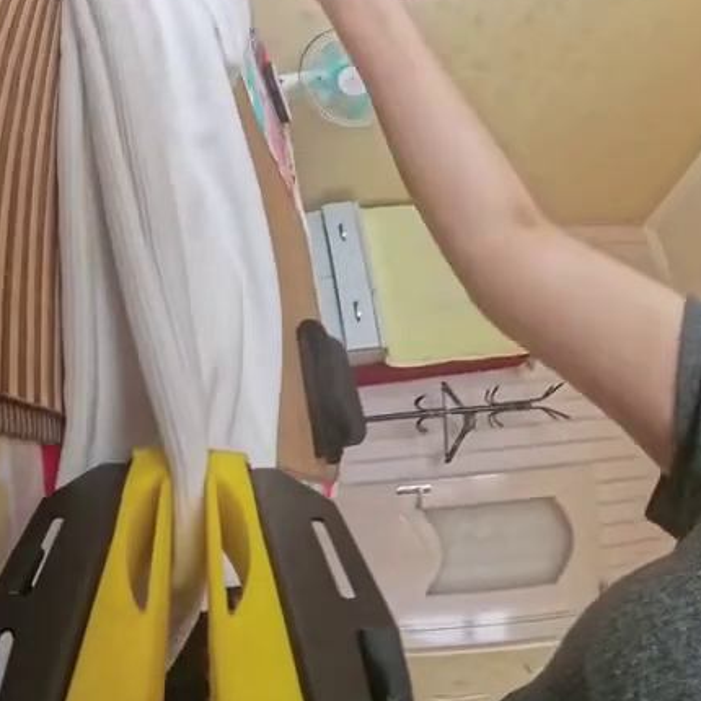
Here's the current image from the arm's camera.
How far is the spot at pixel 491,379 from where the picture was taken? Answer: About 11.4 feet.
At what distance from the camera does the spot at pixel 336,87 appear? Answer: About 6.3 feet.
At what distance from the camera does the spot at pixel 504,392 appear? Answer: About 11.3 feet.
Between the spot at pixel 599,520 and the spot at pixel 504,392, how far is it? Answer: About 4.1 feet.
